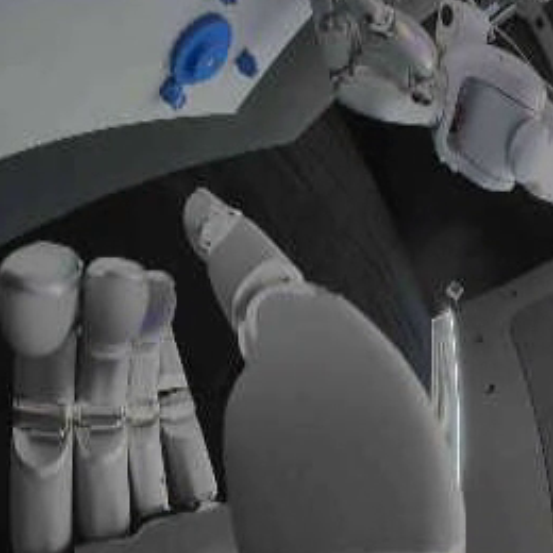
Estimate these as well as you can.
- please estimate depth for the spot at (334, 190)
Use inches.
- Its depth is about 68.6 in.
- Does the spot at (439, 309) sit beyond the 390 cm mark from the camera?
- No
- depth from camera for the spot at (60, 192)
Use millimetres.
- The spot at (60, 192) sits about 233 mm away.
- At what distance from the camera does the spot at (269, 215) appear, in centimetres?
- Roughly 114.8 cm.
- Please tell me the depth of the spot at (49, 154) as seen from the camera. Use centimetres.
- Estimated at 18.5 cm.
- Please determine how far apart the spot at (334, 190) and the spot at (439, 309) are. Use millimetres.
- The distance is about 1519 mm.
